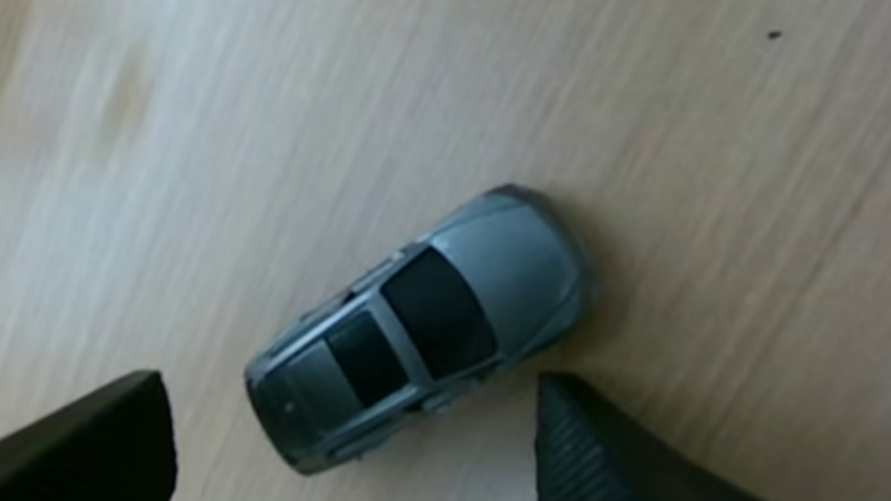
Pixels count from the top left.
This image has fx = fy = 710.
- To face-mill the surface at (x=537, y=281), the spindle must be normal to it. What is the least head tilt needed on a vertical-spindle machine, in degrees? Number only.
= 21
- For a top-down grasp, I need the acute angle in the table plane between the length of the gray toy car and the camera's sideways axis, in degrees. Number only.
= 35
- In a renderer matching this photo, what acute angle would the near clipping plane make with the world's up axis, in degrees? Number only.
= 69
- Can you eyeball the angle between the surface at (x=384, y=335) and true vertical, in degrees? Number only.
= 86
